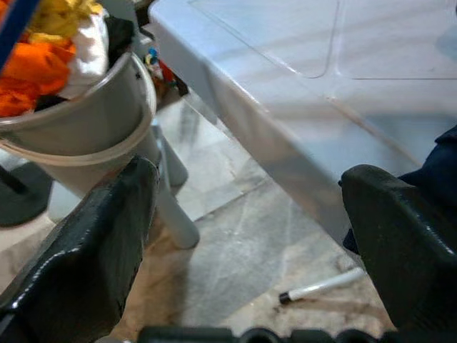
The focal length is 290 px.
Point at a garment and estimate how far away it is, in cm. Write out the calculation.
Location: (88, 67)
Opposite edges: (75, 54), (108, 62)
Size in pixels = sqrt((108 - 75)^2 + (62 - 54)^2) = 34 px
Physical size: about 5.2 cm
Distance = focal length * physical size / size in pixels = 290 * 5.2 / 34 = 44.4 cm
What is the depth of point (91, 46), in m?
0.474
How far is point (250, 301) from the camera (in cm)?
76.9
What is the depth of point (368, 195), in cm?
8.6
